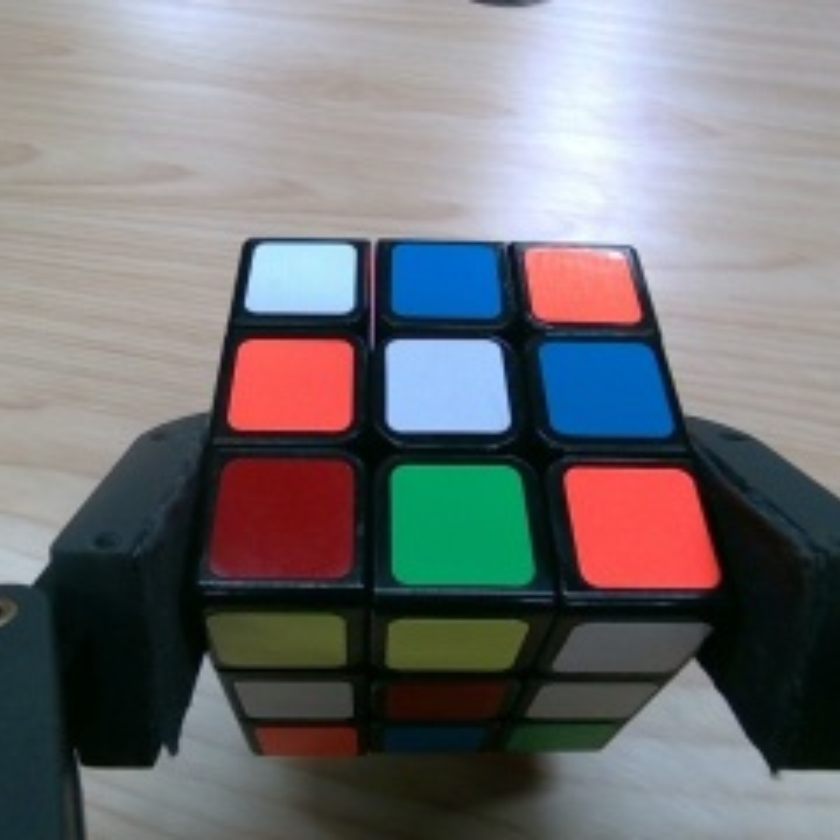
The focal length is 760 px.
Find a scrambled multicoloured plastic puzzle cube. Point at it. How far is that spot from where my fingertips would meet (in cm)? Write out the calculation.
Where the fingertips would meet: pixel (435, 478), depth: about 11.2 cm
Scrambled multicoloured plastic puzzle cube: pixel (456, 568), depth: about 7.1 cm
Forward = object depth - fingertip depth = 7.1 - 11.2 = -4.1 cm
Right of the fingertips: about -0.1 cm
Down from the fingertips: about 0.6 cm
Total distance = sqrt(forward^2 + right^2 + down^2) = sqrt((-4.1)^2 + (-0.1)^2 + 0.6^2) = 4.1 cm
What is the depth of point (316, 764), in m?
0.130
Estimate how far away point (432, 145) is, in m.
0.246
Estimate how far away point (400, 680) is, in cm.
8.2
